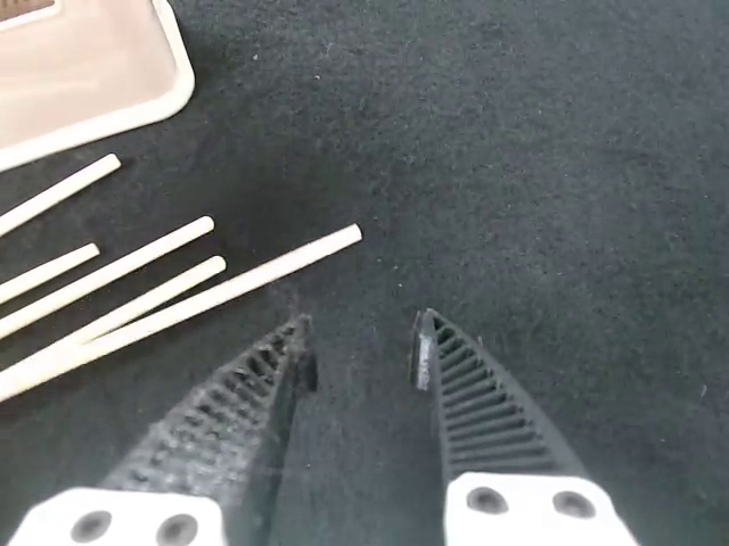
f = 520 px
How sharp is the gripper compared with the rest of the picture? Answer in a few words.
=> Somewhat blurry, especially the left finger.
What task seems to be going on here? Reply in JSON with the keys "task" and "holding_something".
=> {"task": "probably picking up thin sticks from a dark surface", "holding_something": false}
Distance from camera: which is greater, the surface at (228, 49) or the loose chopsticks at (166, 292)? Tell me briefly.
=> The surface at (228, 49) is more distant.
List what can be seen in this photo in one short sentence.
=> There are several pale thin sticks, part of a light-coloured tray or container, a dark surface and two gripper fingers.
